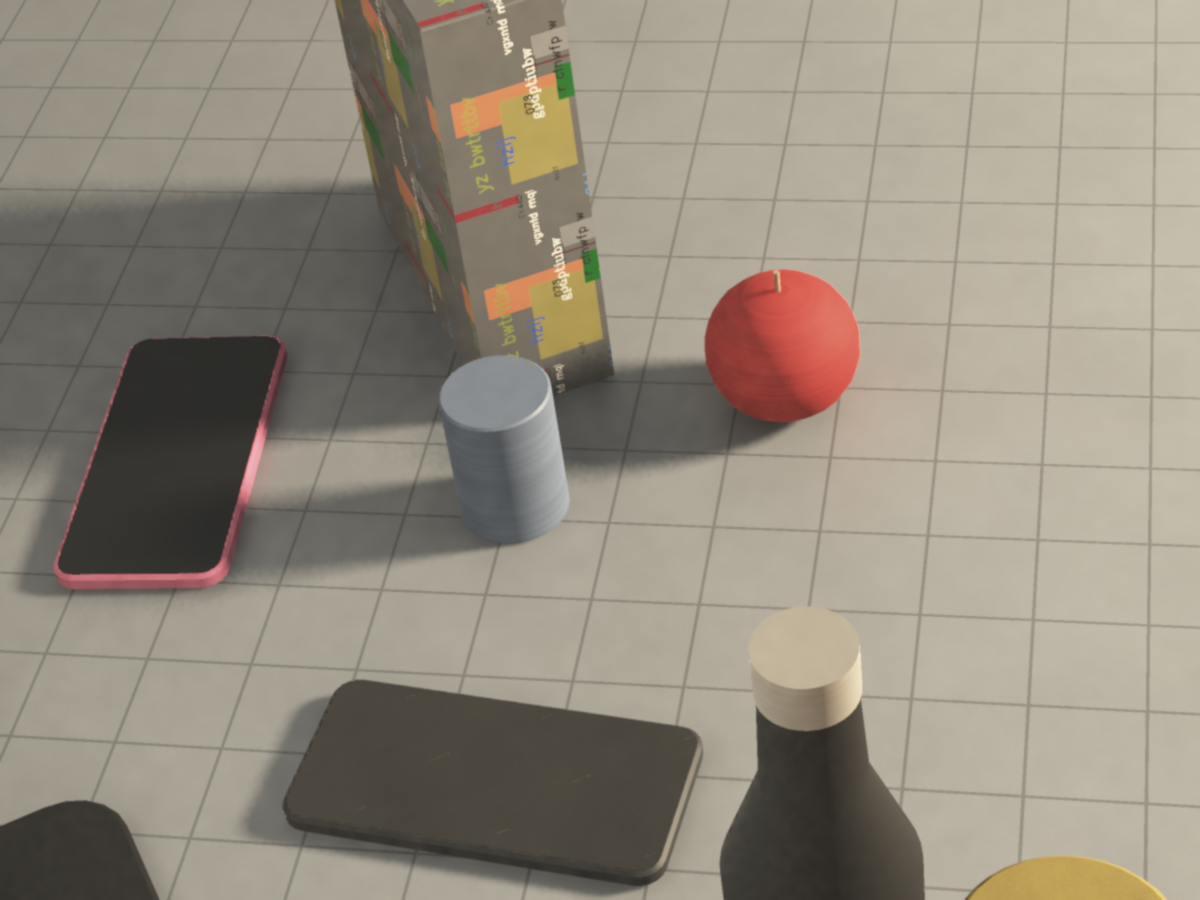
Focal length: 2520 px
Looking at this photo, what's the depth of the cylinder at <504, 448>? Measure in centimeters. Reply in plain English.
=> It's 101.2 cm away.
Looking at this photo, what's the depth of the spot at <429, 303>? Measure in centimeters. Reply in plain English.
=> It's 117.2 cm away.
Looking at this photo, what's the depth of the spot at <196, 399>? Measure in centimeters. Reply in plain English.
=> It's 112.7 cm away.
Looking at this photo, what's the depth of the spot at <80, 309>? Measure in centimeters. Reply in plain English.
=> It's 119.8 cm away.
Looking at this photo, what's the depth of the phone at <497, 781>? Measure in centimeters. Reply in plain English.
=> It's 94.6 cm away.
